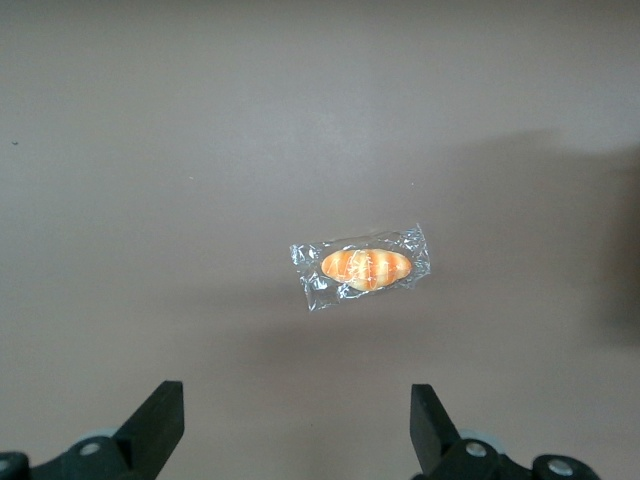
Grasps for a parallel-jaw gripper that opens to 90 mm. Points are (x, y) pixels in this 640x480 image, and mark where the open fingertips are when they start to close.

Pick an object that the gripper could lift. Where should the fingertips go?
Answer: [[360, 239], [373, 297]]

